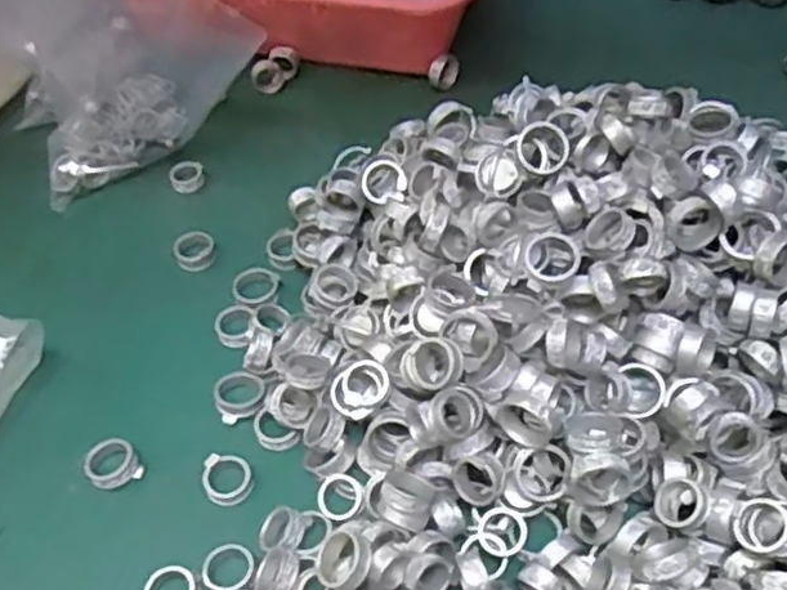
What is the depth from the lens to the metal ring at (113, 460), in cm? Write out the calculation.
Opposite edges: (82, 466), (144, 467)
Real size across the line of sight ~ 3.3 cm
Size in the image = sqrt((144 - 82)**2 + (467 - 466)**2) = 62 px
Focal length ~ 850 px
Depth = focal length * real size / size in the image = 850 * 3.3 / 62 = 45.2 cm
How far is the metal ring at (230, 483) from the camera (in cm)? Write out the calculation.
Opposite edges: (227, 454), (227, 507)
Real size across the line of sight ~ 2.7 cm
Size in the image = 507 - 454 = 53 px
Depth = focal length * real size / size in the image = 850 * 2.7 / 53 = 43.3 cm
